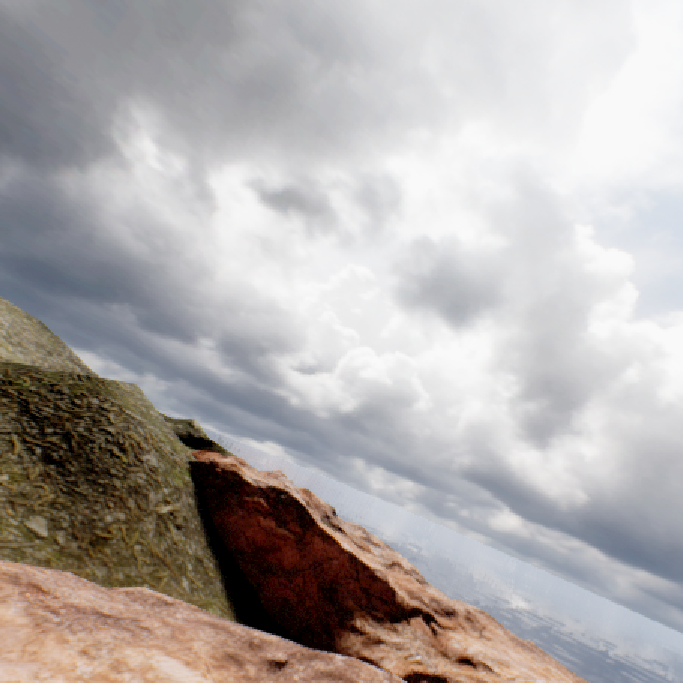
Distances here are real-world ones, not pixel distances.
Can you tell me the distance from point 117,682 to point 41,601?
549 cm

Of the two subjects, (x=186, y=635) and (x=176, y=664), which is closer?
(x=176, y=664)

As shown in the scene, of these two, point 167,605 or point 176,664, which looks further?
point 167,605

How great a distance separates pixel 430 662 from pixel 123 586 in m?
25.2

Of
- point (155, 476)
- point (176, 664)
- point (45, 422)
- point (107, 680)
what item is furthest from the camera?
point (155, 476)

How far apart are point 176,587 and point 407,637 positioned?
22.3 m

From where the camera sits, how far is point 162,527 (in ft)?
115

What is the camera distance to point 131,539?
3175 centimetres

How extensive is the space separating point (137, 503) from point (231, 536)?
951 cm

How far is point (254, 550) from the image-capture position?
134ft

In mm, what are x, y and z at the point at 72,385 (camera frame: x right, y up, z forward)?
(-21189, -3845, 40824)

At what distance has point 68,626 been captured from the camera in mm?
20789

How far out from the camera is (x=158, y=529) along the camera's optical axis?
34.6 metres

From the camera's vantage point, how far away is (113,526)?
1246 inches

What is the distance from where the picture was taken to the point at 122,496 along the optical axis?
3398 centimetres

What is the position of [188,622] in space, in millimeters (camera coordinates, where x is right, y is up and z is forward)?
(-8117, -15324, 25836)

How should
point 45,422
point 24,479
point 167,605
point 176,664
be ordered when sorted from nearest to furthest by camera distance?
point 176,664 → point 167,605 → point 24,479 → point 45,422

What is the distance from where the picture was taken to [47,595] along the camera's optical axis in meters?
22.1

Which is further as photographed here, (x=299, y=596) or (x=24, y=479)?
(x=299, y=596)

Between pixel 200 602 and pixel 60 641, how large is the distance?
13.7m

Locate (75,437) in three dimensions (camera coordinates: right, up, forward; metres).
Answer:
(-18.41, -7.06, 35.55)

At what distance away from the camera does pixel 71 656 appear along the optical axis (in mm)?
19184

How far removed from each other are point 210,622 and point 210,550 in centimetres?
1161
